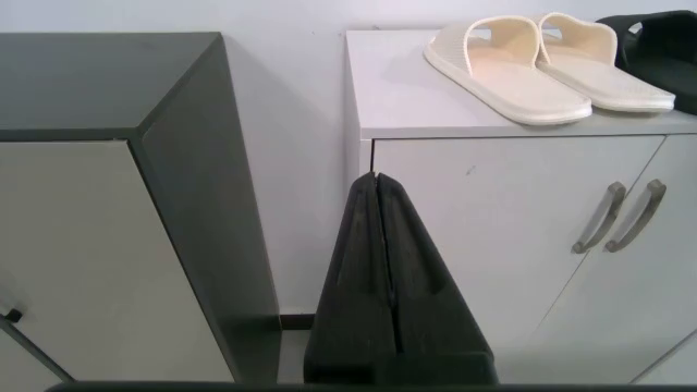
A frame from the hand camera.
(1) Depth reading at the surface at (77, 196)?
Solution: Its depth is about 29.7 cm.
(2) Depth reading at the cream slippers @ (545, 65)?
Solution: Its depth is about 32.0 cm.
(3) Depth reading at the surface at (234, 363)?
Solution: Its depth is about 51.5 cm.
